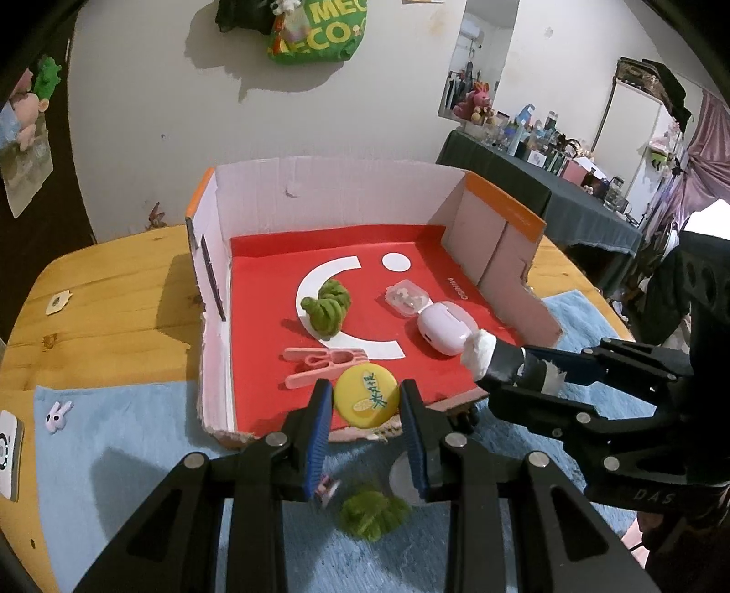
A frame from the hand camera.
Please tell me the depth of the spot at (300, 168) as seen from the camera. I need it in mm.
Around 239 millimetres

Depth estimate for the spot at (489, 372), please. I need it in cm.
Around 12.6 centimetres

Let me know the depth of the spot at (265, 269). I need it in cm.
Around 27.4 centimetres

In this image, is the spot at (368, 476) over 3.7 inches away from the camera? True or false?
True

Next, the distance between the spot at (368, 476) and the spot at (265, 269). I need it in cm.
Around 21.7 centimetres

